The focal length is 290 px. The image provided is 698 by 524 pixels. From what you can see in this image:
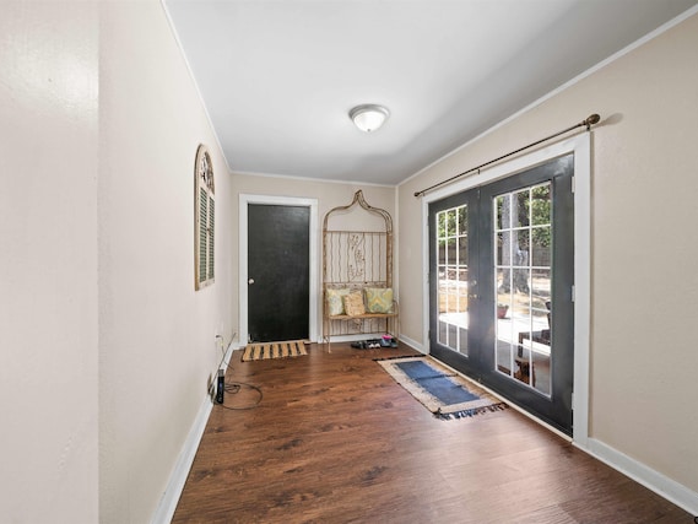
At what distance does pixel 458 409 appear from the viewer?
231 cm

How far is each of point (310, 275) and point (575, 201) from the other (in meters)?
3.02

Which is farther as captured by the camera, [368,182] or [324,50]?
[368,182]

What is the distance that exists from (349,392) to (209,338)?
1280 millimetres

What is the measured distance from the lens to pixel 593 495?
4.96 ft

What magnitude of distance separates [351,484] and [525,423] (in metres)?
1.38

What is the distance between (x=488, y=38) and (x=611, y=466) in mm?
2454

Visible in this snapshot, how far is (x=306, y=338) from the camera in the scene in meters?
4.17

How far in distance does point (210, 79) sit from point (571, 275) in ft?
8.78

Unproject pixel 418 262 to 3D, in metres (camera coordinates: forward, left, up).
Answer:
(3.77, -0.88, 0.00)

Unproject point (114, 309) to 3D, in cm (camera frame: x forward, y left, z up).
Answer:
(89, 73, -15)

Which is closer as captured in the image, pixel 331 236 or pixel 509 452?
pixel 509 452

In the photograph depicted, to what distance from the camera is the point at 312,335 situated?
411 centimetres

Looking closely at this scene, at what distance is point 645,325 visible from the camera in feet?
5.19

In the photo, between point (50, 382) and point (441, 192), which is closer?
point (50, 382)

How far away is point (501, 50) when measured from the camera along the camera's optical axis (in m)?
1.64

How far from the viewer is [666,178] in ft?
4.95

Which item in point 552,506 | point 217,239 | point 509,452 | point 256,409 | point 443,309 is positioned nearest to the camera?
point 552,506

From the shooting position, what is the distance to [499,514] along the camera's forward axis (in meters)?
1.40

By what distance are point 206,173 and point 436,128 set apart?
1953 mm

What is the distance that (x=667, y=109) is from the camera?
150cm

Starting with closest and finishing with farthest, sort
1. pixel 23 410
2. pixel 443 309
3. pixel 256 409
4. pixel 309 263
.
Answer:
pixel 23 410 < pixel 256 409 < pixel 443 309 < pixel 309 263

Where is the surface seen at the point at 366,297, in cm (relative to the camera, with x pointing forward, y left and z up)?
(411, -23, -50)
